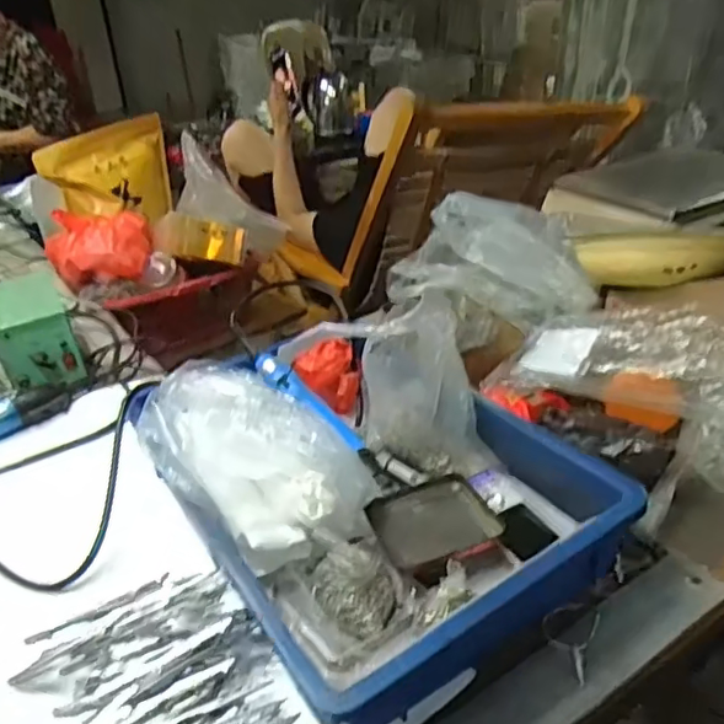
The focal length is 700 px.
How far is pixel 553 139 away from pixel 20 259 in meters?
1.096

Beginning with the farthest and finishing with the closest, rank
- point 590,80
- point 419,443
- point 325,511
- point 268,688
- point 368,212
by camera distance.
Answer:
1. point 590,80
2. point 368,212
3. point 419,443
4. point 325,511
5. point 268,688

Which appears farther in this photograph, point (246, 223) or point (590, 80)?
point (590, 80)

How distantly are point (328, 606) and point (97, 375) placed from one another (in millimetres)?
521

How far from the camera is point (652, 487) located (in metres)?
0.630

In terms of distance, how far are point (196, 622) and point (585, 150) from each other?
1.299 metres

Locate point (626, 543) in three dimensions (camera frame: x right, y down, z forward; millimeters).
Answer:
(226, 156, 591)

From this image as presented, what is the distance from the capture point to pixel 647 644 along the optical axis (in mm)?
507

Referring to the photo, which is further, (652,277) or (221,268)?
(221,268)

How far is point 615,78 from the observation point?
1.599 m

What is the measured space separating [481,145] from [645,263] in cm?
73.9

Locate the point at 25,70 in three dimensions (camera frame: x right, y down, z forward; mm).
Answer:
(-1082, -931, 2287)

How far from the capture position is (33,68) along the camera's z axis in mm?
2307

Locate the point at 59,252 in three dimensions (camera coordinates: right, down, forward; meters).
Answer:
(-0.494, -0.177, 1.142)

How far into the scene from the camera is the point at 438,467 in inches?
25.98

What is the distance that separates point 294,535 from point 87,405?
1.351 feet

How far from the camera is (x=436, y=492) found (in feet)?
2.038

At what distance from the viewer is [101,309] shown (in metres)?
1.042

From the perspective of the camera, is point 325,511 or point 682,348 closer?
point 325,511

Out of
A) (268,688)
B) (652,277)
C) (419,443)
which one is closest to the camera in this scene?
(268,688)

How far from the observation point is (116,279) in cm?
110.2

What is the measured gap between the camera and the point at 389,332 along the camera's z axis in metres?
0.622

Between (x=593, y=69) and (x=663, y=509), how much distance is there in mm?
1313
